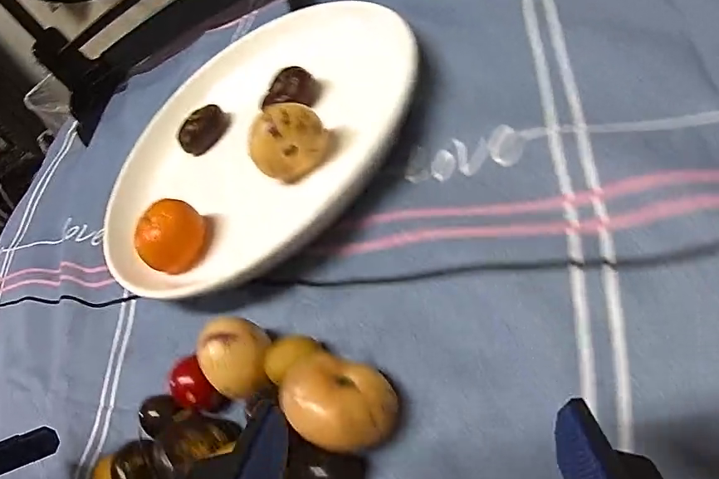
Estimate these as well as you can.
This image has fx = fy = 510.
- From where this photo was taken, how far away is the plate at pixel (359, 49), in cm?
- 33.0 centimeters
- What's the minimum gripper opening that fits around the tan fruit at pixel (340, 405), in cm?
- 4.8 centimeters
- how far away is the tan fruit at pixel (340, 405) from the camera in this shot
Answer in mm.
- 188 millimeters
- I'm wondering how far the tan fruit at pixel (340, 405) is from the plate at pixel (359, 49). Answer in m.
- 0.253 meters
